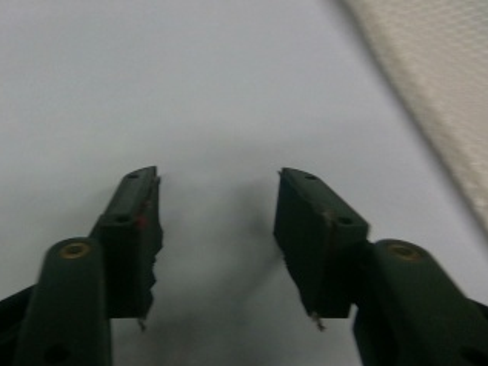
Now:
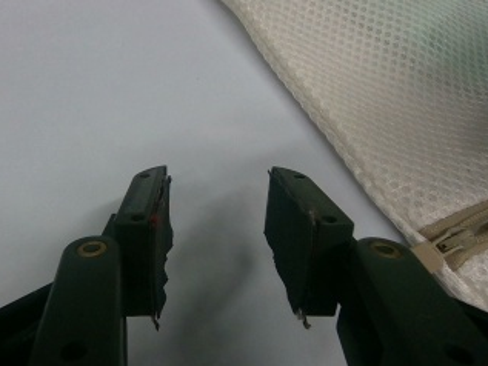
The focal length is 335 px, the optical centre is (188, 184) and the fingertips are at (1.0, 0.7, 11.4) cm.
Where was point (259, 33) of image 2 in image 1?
[379, 29]
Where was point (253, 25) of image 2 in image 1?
[371, 21]
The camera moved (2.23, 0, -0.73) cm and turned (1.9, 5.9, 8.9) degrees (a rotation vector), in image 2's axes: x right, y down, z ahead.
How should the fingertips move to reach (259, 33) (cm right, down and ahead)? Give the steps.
Same point in image 1: (379, 29)
Lens distortion: small
With the camera's turn undone = (379, 29) rotated by (-1.9, -5.9, -8.9) degrees = (310, 26)
Shift in x = 310 − 259 = 51 px
Pixels from centre = 310 − 188 = 122 px
Depth = (focal length × move right − pixels from centre × move ahead) / shift = (335 × 2.23 − 122 × (-0.73)) / 51 = (747.05 − (-89.06)) / 51 = 836.11 / 51 = 16.4 cm
Right of the camera = (x − centre x) × depth / focal length = (259 − 188) × 16.4 / 335 = 3.5 cm
Down from the camera = (y − centre y) × depth / focal length = (33 − 184) × 16.4 / 335 = -7.4 cm
Offset = (right, down, depth) − fingertips = (3.5, -7.4, 16.4) − (1.0, 0.7, 11.4) = (2.5, -8.1, 5.0) cm
Between the fingers? no
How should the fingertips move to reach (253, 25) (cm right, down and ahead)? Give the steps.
Same point in image 1: (371, 21)
Lens distortion: small
With the camera's turn undone = (371, 21) rotated by (-1.9, -5.9, -8.9) degrees = (302, 19)
Shift in x = 302 − 253 = 49 px
Pixels from centre = 302 − 188 = 114 px
Depth = (focal length × move right − pixels from centre × move ahead) / shift = (335 × 2.23 − 114 × (-0.73)) / 49 = (747.05 − (-83.22)) / 49 = 830.27 / 49 = 16.9 cm
Right of the camera = (x − centre x) × depth / focal length = (253 − 188) × 16.9 / 335 = 3.3 cm
Down from the camera = (y − centre y) × depth / focal length = (25 − 184) × 16.9 / 335 = -8.0 cm
Offset = (right, down, depth) − fingertips = (3.3, -8.0, 16.9) − (1.0, 0.7, 11.4) = (2.3, -8.7, 5.5) cm
Between the fingers? no
